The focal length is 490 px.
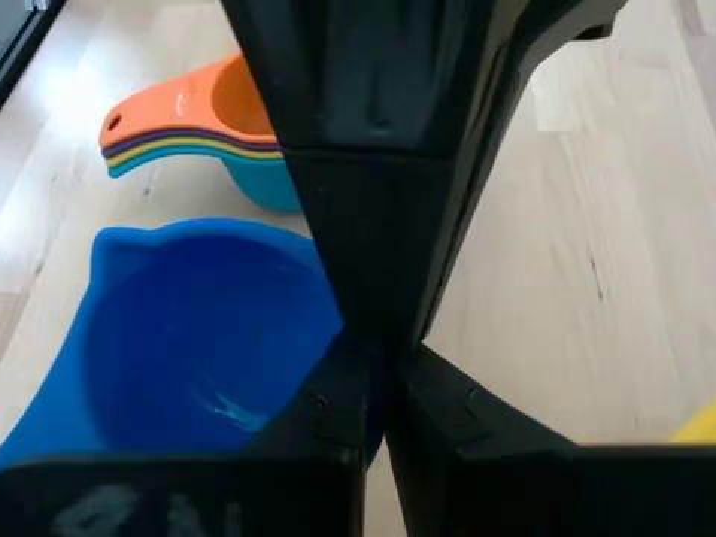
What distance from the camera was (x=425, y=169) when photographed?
73 mm

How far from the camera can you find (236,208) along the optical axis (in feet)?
0.92

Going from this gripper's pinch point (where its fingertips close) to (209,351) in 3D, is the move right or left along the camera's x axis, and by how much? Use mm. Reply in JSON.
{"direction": "left", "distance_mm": 43}

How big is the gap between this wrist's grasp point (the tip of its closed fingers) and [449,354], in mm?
128

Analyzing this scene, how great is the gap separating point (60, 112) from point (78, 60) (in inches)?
2.23

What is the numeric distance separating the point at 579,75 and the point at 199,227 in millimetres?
289

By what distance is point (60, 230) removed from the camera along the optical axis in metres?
0.28

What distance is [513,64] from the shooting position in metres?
0.08

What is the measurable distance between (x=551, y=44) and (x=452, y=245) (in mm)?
41

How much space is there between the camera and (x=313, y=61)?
7.2cm

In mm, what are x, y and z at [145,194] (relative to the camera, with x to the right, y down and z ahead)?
(-132, -46, 292)

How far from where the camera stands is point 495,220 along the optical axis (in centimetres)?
26.3

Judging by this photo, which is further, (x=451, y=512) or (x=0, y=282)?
(x=0, y=282)

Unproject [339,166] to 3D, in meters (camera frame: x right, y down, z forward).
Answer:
(-0.003, -0.016, 0.077)

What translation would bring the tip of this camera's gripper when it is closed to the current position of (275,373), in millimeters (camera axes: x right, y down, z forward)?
(-26, 8, 10)

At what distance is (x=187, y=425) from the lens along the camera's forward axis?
116mm

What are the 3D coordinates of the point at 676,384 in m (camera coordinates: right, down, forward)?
(0.139, 0.051, 0.216)

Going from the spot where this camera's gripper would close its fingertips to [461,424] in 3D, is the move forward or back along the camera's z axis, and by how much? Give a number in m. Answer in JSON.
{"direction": "back", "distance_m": 0.046}

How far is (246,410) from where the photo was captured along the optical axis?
12.1 centimetres

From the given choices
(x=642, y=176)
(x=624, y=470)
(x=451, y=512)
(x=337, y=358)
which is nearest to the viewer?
(x=624, y=470)

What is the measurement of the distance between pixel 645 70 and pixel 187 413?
0.33 meters

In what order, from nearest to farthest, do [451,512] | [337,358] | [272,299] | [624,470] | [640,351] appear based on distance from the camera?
[624,470] < [451,512] < [337,358] < [272,299] < [640,351]

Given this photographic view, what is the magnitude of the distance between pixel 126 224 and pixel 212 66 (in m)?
0.11

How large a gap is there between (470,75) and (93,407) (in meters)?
0.10

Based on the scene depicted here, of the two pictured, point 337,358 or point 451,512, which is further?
point 337,358

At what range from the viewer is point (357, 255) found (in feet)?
0.28

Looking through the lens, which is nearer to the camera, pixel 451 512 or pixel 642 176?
pixel 451 512
